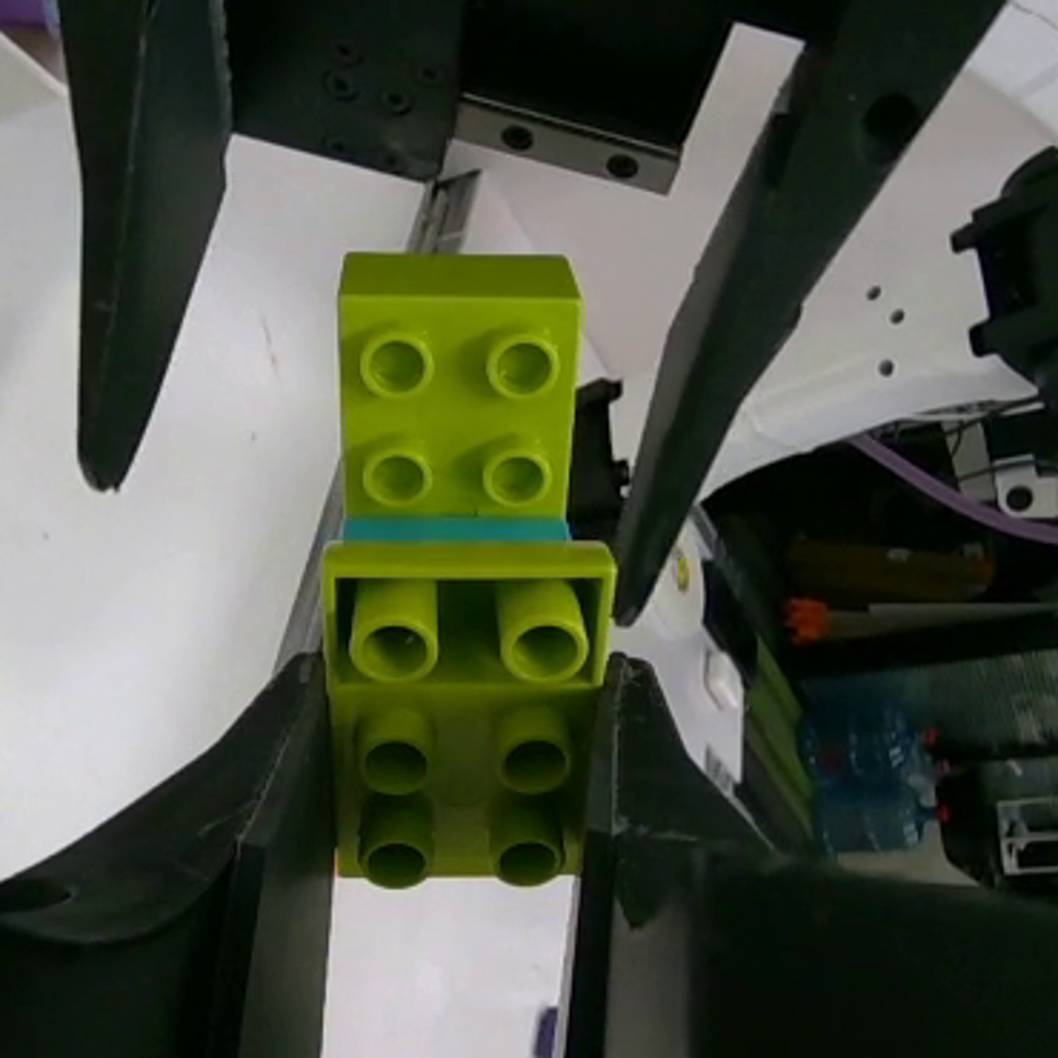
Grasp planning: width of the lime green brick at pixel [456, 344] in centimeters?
2.7cm

